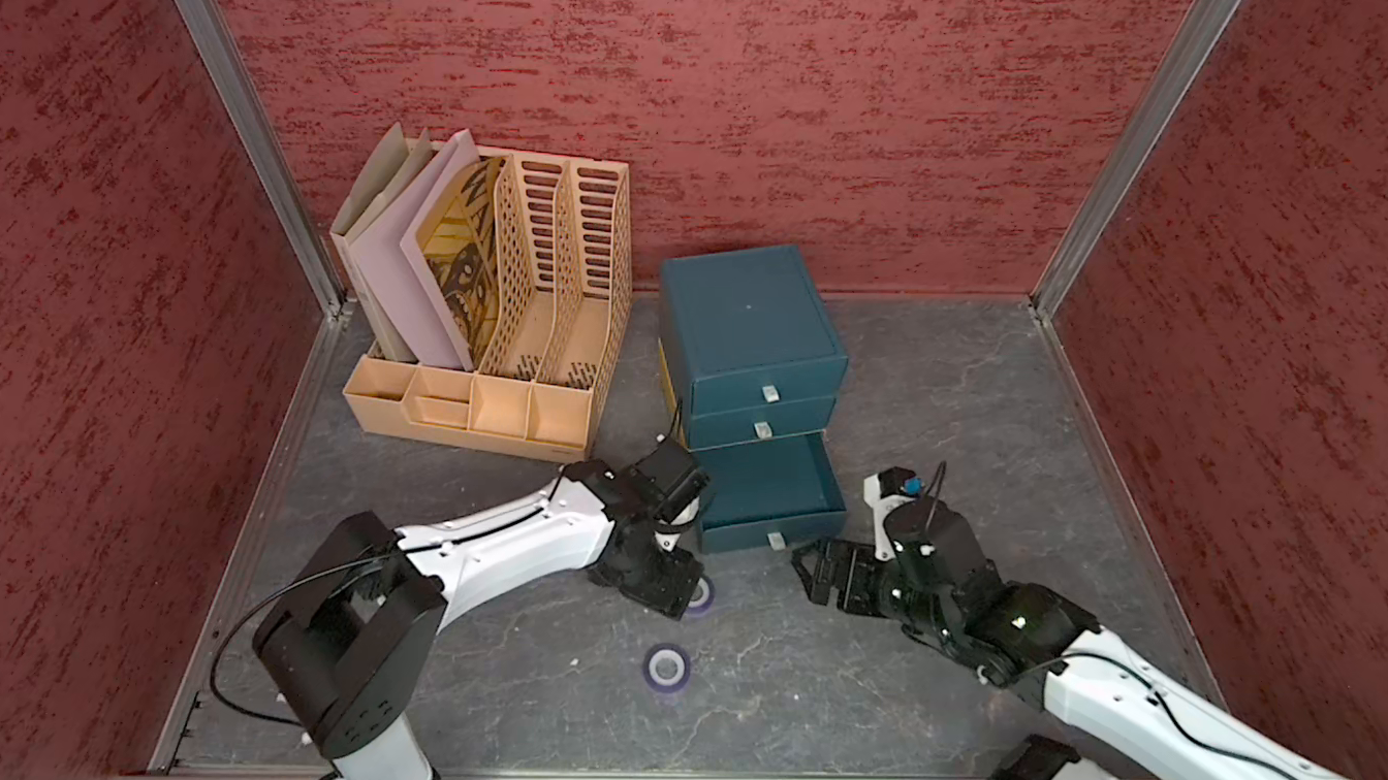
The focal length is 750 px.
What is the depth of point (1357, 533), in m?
0.723
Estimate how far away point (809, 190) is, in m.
1.115
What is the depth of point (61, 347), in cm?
70.2
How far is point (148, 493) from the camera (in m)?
0.827
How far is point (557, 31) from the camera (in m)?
0.927
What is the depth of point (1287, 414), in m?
0.799
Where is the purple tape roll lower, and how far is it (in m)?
(666, 668), 0.857 m
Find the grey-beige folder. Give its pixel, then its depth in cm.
(399, 157), 96.8 cm
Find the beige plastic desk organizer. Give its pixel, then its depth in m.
(568, 242), 1.120 m
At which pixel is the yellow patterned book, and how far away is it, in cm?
(460, 242), 98.7 cm
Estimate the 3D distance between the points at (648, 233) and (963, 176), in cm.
47.5
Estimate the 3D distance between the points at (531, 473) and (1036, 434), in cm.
72.1
